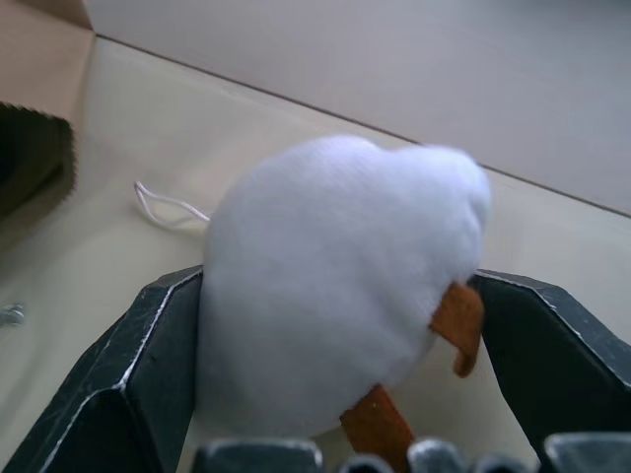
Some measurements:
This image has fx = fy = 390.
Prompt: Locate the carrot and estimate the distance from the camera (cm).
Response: not in frame

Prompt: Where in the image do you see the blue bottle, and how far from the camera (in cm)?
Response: not found

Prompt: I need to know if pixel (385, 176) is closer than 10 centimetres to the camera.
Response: yes

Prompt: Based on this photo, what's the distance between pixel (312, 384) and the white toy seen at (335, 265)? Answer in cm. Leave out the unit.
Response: 2.4

